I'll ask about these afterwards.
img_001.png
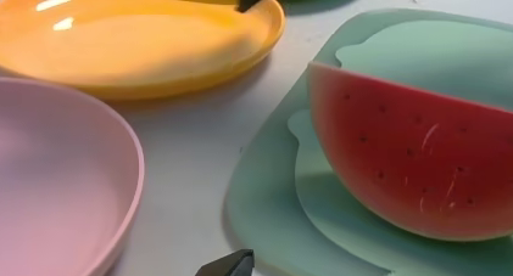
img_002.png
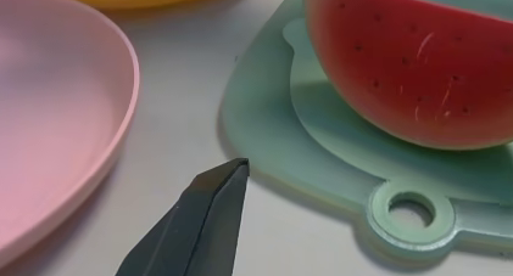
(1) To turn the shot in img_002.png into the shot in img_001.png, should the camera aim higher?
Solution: yes
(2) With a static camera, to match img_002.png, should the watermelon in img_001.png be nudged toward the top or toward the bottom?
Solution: toward the top
